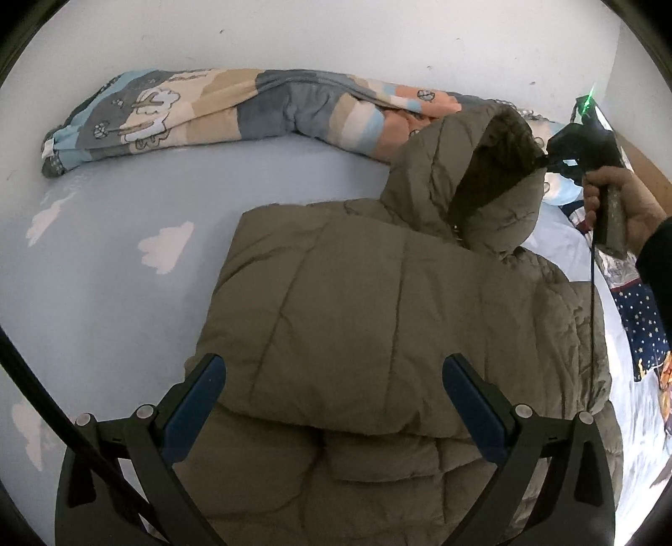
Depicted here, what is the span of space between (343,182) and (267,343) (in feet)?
1.028

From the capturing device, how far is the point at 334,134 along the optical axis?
0.439 metres

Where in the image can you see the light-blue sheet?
(105, 261)

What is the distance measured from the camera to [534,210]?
0.301 meters

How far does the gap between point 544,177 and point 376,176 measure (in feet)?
0.969

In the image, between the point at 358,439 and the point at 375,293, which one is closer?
the point at 358,439

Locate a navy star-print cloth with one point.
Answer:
[643, 319]

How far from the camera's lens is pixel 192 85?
413 millimetres

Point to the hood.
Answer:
[483, 168]

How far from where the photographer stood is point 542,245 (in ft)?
1.349

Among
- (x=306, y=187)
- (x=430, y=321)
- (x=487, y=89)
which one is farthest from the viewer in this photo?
(x=487, y=89)

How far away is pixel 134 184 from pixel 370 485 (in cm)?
52.7

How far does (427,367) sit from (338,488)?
9.5 centimetres

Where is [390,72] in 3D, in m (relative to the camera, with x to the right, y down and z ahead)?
(0.201, -0.739, 0.680)

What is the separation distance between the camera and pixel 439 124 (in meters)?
0.274

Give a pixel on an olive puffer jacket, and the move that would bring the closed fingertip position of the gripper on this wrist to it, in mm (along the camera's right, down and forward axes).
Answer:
(378, 319), offset (29, -10, 34)

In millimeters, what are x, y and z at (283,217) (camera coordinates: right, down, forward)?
(-42, -53, 210)

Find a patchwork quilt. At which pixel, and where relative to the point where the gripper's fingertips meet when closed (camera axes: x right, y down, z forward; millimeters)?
(202, 114), offset (-252, -357, 244)

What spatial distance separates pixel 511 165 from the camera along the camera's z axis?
354 mm

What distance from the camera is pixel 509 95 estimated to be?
2.145 feet

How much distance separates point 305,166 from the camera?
1.342 ft

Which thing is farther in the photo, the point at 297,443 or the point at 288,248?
the point at 288,248
